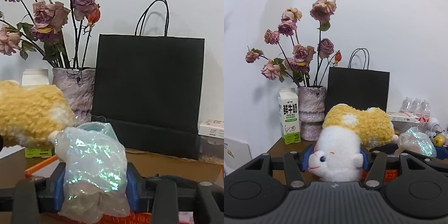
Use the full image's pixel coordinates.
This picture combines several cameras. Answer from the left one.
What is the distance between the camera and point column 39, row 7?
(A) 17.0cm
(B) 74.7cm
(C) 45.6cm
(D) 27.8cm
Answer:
C
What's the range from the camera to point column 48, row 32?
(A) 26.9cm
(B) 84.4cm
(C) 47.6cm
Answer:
C
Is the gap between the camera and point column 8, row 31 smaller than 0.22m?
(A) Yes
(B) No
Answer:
B
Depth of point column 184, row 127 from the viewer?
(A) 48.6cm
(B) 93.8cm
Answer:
A
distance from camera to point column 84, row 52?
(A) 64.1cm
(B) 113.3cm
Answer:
A
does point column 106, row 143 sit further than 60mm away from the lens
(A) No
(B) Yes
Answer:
B
